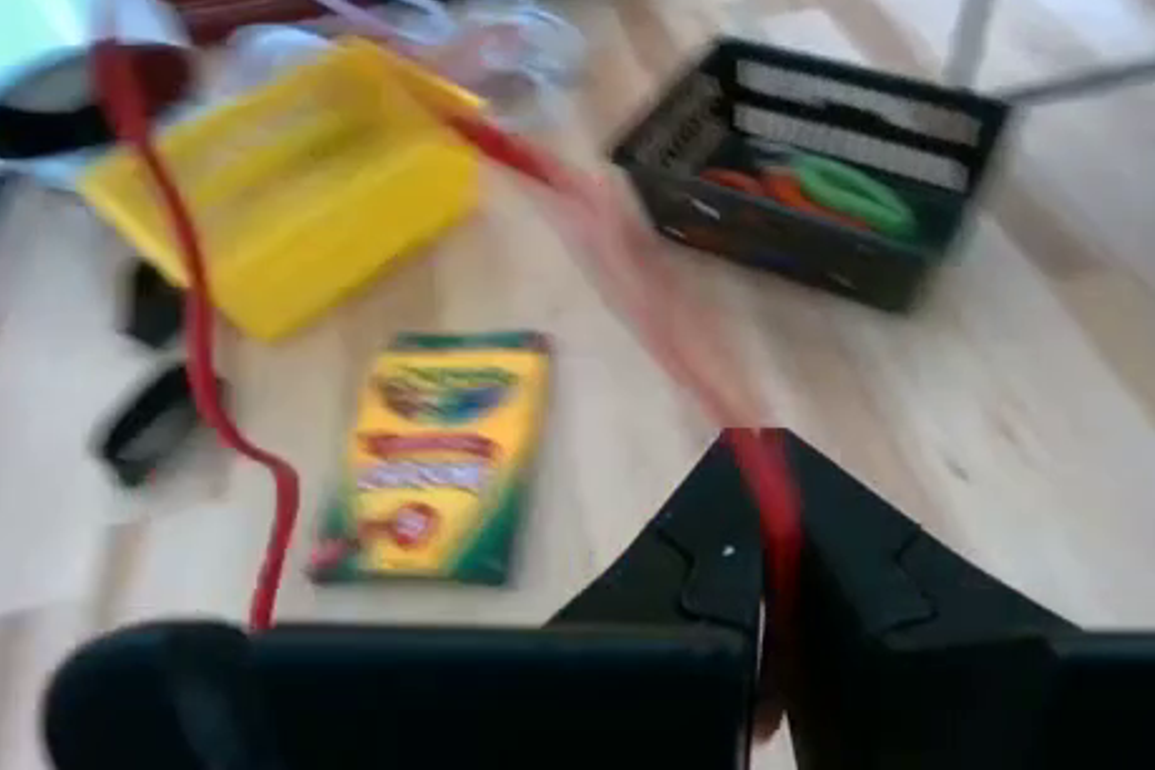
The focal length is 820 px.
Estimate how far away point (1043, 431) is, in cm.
31.6
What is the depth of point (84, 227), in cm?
44.1
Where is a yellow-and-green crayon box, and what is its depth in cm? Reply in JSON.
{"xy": [424, 517], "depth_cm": 29.5}
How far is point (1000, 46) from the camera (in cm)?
50.2
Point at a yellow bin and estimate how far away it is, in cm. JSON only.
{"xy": [323, 169], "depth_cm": 45.1}
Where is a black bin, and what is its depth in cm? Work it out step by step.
Pixel: (912, 129)
Opposite edges: (649, 110), (965, 213)
Span in pixels = √((965 − 649)² + (213 − 110)²) = 332 px
Real span ≈ 15.8 cm
Depth = focal length × real span / span in pixels = 820 × 15.8 / 332 = 39.0 cm
